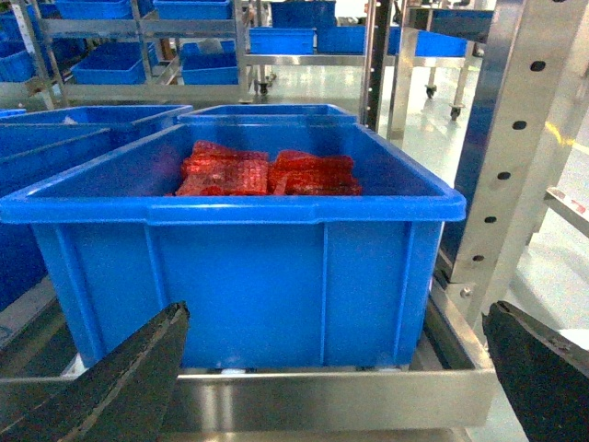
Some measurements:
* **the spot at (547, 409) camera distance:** 0.08 m
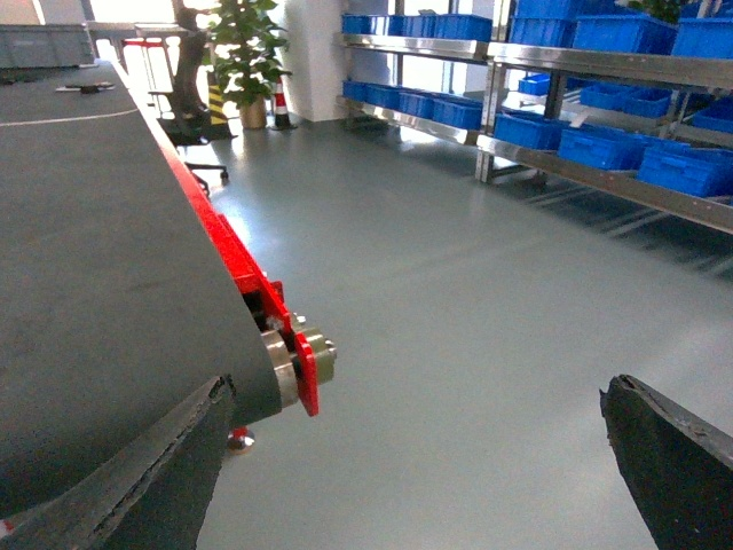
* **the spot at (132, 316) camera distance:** 0.50 m
